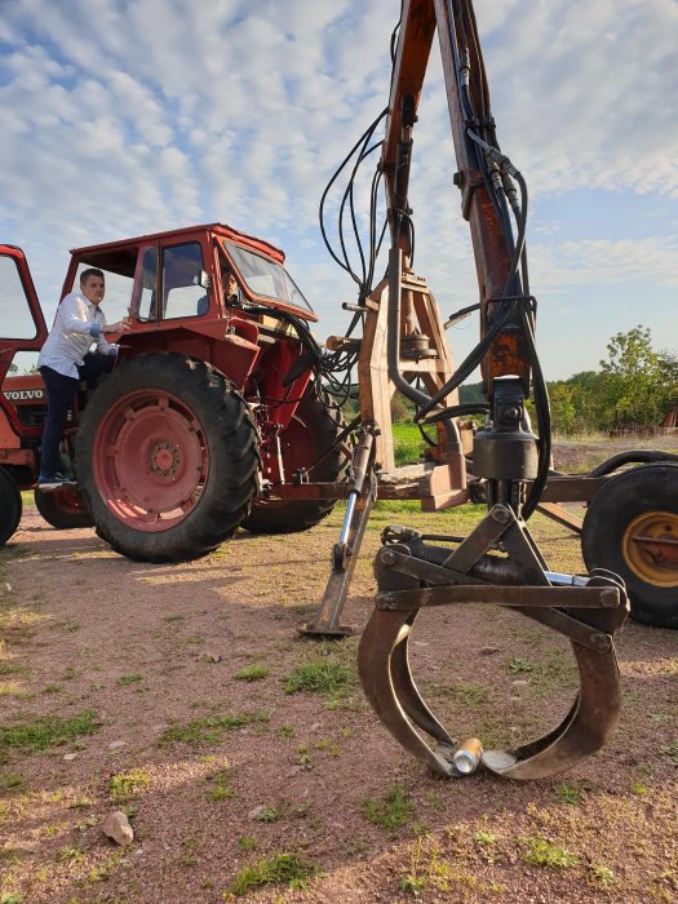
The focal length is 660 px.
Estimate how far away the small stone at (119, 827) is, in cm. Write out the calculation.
Opposite edges: (118, 811), (118, 845)
True span ≈ 9.5 cm
Span in the image = 845 - 811 = 34 px
Distance from the camera = focal length * true span / span in the image = 660 * 9.5 / 34 = 184.4 cm
